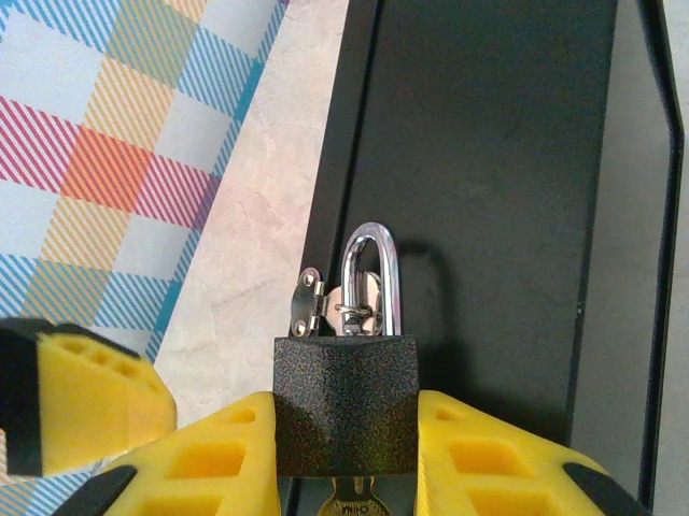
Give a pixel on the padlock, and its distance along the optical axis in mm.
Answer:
[345, 403], 86 mm

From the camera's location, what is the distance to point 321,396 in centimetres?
8.7

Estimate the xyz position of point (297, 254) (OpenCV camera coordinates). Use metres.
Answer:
(-0.042, -0.005, 0.428)

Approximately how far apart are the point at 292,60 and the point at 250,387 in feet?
1.243

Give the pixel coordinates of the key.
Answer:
(353, 501)

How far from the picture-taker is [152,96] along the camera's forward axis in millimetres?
536

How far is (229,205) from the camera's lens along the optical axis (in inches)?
21.30

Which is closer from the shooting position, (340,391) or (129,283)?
(340,391)

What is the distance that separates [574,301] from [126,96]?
57.2cm

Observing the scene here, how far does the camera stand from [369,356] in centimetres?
8.8

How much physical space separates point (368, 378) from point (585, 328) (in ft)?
0.146

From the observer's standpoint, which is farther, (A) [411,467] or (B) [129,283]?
(B) [129,283]

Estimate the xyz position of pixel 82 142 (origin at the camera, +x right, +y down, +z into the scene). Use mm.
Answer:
(-310, -141, 506)

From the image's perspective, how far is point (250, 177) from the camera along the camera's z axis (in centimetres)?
51.8

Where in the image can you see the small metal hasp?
[310,303]

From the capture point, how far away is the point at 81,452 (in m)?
0.170

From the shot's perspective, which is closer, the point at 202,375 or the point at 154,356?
the point at 202,375

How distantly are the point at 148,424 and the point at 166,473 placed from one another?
0.119 m

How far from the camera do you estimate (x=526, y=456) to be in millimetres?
65

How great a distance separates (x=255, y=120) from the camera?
536 millimetres
